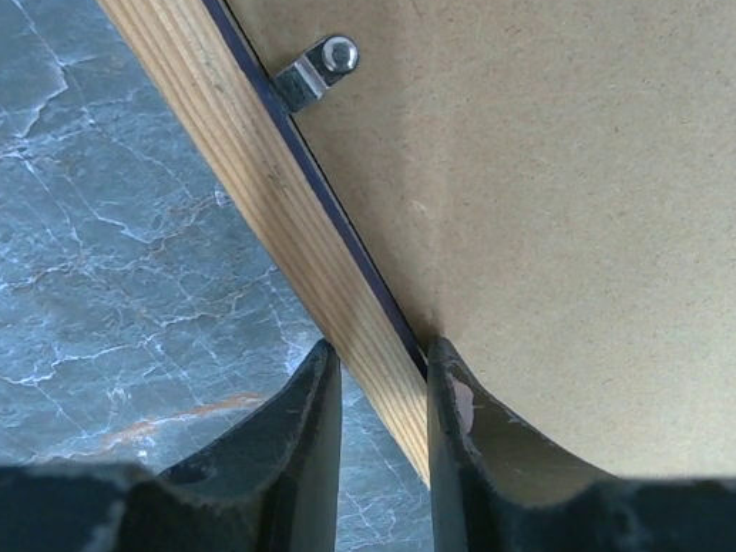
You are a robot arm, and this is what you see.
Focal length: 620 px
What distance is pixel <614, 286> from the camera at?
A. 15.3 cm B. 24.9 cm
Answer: A
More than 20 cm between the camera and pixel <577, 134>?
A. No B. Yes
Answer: A
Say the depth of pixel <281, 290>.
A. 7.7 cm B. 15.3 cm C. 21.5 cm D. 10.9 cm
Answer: B
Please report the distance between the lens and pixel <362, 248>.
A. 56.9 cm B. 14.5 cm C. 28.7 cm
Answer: B
